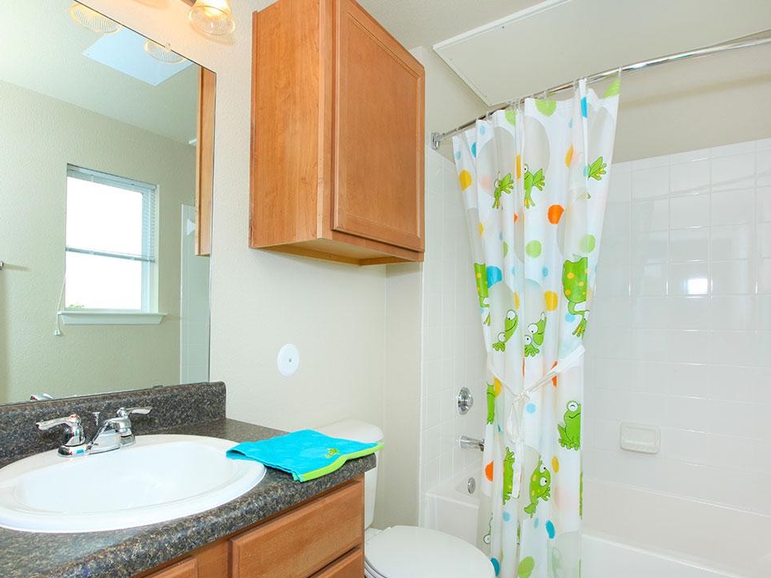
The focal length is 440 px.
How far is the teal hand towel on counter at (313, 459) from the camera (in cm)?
93.2
